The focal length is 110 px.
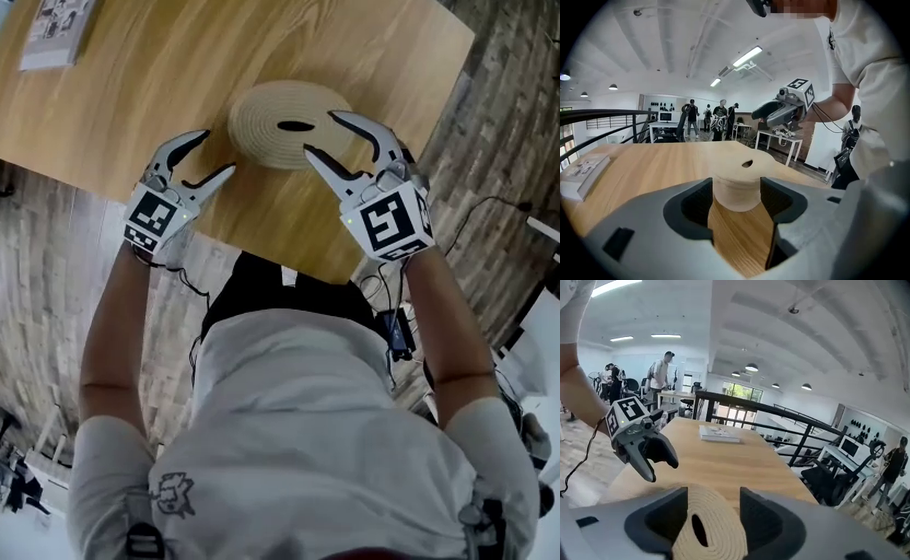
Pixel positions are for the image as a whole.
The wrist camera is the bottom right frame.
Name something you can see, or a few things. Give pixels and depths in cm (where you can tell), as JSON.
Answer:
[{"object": "booklet", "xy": [719, 434], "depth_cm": 69.7}, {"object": "coiled lid", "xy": [708, 543]}]

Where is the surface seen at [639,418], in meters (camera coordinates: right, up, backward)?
(-0.212, 0.010, -0.192)

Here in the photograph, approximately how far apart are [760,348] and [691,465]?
5776 mm

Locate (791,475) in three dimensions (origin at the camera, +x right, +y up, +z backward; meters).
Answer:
(0.309, -0.281, -0.526)

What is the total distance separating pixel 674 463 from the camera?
0.23m

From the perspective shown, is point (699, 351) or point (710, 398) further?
point (699, 351)

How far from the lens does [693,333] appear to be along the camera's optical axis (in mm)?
4117

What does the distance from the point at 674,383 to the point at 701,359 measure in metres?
1.76

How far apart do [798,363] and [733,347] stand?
329.7 cm

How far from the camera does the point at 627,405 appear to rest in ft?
0.57

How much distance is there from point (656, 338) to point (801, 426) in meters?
8.85

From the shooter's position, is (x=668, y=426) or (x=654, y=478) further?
(x=668, y=426)

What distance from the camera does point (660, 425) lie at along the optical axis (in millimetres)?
1320

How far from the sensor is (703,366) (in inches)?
204.17

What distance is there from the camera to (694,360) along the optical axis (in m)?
4.91

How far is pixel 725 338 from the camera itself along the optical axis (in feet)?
14.48

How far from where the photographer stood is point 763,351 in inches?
197.08

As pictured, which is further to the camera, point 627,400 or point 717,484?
point 717,484
